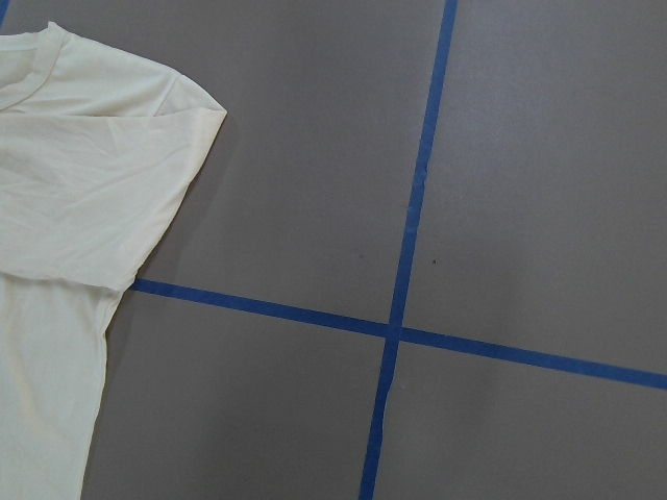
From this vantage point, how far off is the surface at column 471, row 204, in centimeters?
Around 36.8 cm.
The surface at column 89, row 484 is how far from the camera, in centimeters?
The surface at column 89, row 484 sits about 35.1 cm away.
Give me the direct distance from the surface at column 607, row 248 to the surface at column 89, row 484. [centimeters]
Close to 41.7 cm.
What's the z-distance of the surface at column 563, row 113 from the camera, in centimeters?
37.5 cm.
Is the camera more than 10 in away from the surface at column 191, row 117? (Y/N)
Y
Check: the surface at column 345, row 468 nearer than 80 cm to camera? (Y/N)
Y
